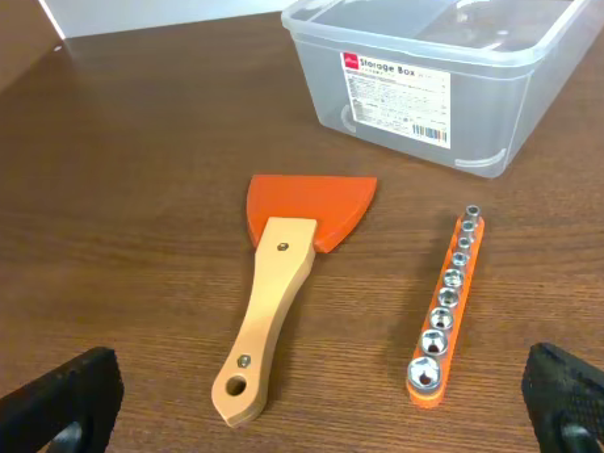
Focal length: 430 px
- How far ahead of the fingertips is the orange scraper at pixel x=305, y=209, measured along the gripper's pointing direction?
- Roughly 0.199 metres ahead of the tips.
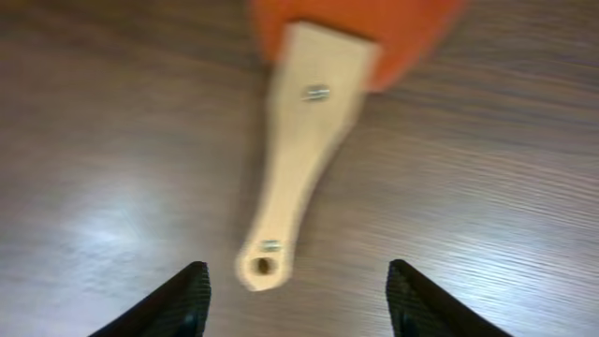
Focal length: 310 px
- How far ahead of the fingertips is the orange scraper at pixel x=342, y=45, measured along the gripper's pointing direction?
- Roughly 0.060 metres ahead of the tips.
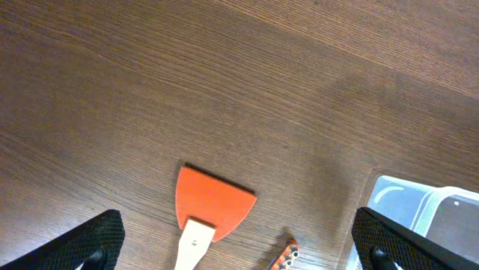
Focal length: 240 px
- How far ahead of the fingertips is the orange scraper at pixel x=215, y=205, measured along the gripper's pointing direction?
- Roughly 0.155 metres ahead of the tips.
